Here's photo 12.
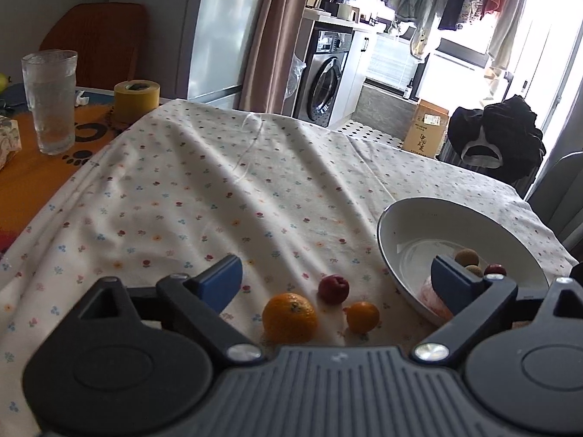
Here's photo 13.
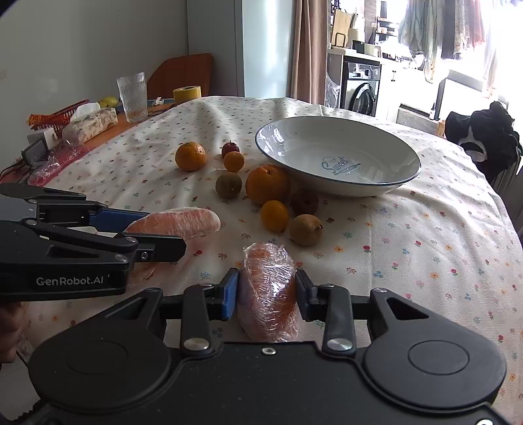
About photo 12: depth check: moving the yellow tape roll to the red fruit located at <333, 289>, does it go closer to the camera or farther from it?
closer
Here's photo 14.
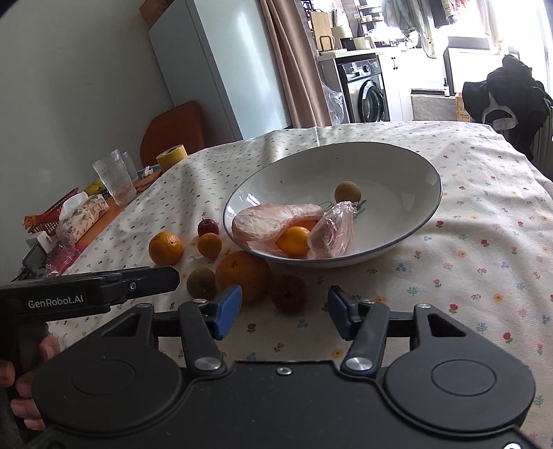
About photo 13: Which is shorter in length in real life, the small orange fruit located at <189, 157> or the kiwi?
kiwi
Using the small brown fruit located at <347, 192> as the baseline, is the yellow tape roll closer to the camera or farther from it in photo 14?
farther
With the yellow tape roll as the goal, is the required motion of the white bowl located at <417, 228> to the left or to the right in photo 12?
left
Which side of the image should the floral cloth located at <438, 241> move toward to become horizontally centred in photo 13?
left
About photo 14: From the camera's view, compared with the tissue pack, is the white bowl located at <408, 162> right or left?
right
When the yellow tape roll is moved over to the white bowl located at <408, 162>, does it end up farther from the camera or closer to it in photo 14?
closer
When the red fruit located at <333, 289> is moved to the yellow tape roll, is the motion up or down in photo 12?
up
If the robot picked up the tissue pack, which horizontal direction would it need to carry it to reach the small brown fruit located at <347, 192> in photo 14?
right
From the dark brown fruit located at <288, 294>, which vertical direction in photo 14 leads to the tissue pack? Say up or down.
up
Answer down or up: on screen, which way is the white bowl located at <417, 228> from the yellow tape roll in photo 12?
down
